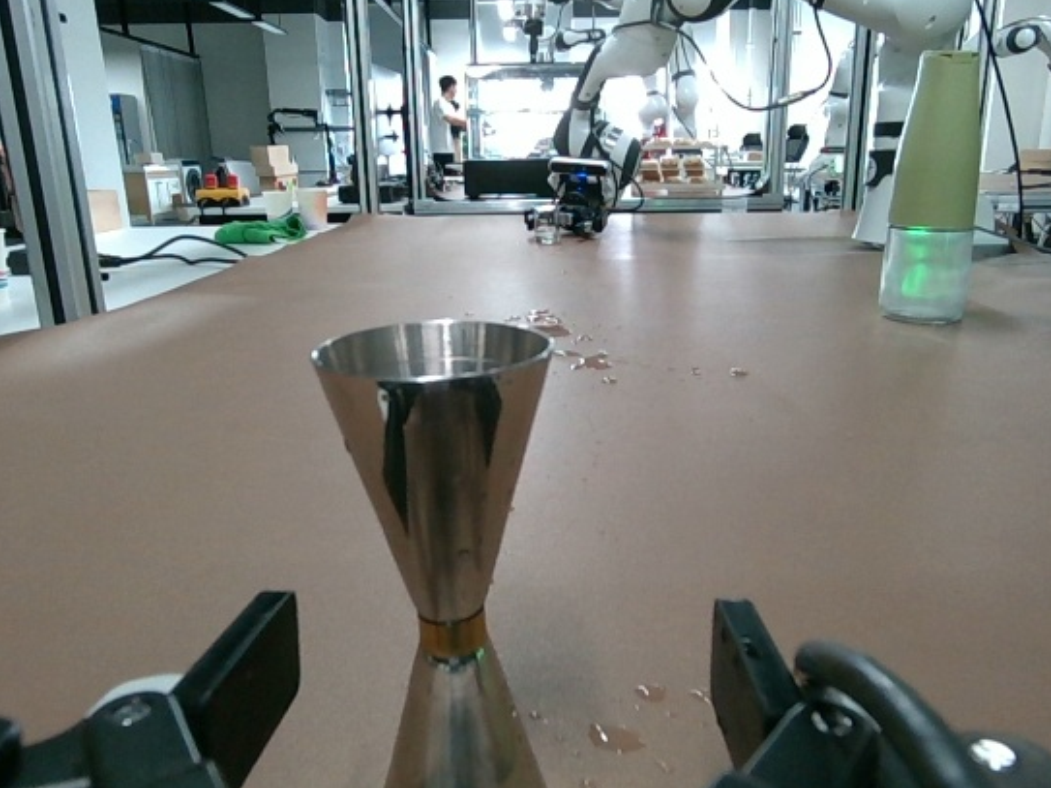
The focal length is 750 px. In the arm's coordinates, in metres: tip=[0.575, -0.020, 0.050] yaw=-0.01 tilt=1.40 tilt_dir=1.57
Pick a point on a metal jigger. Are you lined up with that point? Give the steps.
Metal jigger: at (432, 399)
Spot straight below the gripper: (504, 638)
Offset right in the image ~ -0.008 m
Offset up in the image ~ -0.019 m, ignoring height (the point only appears above the landing spot because of the viewpoint)
Image right, in the arm's axes = (cos(yaw), sin(yaw)) = (cos(-0.01), sin(-0.01)) = (1.000, -0.010)
Image up, in the arm's axes = (-sin(yaw), cos(yaw)) = (0.010, 1.000)
Move = offset right * image right + offset up * image up = -0.008 * (1.000, -0.010) + (-0.019) * (0.010, 1.000) = (-0.008, -0.019) m
Target = tip + move = (0.575, -0.020) + (-0.008, -0.019) = (0.567, -0.039) m
Length of the move = sqrt((-0.008)**2 + (-0.019)**2) = 0.021 m
Lined up (within 0.02 m)? 0.021 >= 0.02, so no
